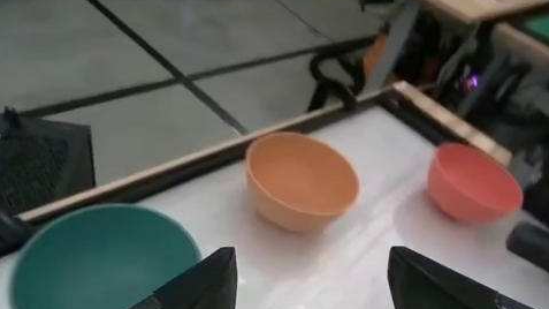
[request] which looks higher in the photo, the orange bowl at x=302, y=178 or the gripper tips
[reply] The orange bowl at x=302, y=178.
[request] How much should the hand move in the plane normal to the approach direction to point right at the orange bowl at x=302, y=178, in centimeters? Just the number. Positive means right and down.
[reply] 2.3, 10.1
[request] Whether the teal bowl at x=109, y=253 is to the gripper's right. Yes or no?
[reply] No.
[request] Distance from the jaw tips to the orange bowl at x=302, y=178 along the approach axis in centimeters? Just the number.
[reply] 42.9
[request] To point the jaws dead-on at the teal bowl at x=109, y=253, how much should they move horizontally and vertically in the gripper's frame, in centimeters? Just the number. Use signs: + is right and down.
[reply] -18.1, 12.2
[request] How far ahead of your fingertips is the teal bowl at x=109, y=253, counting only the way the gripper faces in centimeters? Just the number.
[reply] 23.6
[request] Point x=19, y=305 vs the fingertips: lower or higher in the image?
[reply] Lower.
